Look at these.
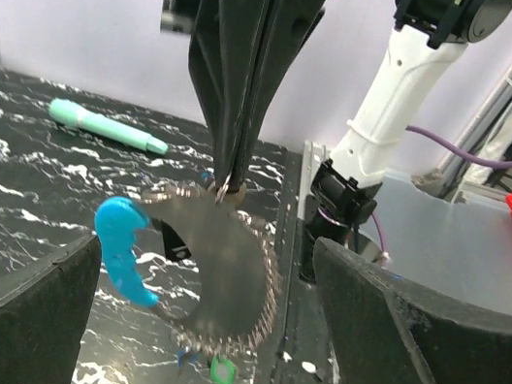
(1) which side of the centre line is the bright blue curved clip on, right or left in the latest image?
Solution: left
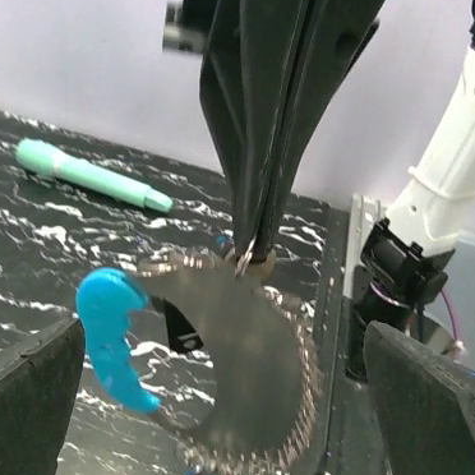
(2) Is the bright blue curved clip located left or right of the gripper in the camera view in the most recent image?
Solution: left
